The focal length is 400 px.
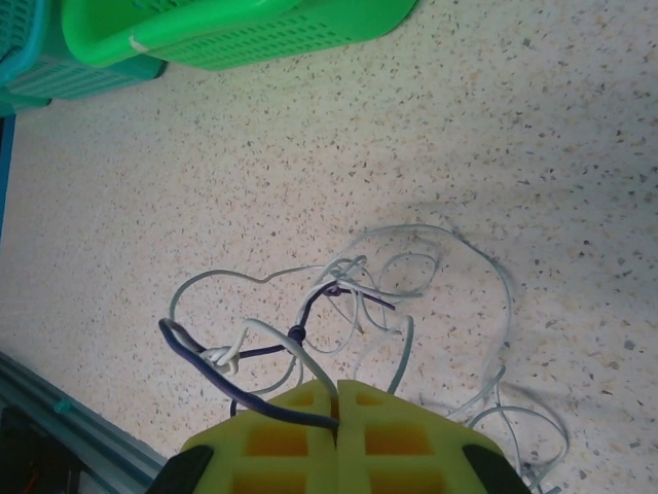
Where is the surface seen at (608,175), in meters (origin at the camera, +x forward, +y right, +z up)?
(0.168, 0.117, 0.032)

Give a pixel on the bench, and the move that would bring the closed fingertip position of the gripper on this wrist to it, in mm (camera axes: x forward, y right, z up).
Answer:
(514,125), offset (98, 87, 95)

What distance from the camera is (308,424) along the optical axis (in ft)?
0.221

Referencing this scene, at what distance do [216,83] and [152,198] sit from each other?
0.390ft

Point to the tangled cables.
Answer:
(351, 298)

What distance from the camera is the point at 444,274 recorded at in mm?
205

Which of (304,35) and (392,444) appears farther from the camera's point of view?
(304,35)

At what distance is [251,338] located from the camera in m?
0.280

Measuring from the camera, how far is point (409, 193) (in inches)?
8.66

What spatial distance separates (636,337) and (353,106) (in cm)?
18.6

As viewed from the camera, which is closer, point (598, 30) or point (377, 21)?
point (598, 30)

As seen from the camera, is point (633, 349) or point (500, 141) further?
point (500, 141)

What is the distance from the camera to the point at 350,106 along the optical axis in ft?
0.813

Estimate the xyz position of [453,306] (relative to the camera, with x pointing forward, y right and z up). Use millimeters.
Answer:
(201, 62, -27)

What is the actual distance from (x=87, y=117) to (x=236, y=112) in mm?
260

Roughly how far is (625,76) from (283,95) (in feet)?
0.648

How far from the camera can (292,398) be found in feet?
0.262

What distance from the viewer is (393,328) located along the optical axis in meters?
0.219

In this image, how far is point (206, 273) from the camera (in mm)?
307
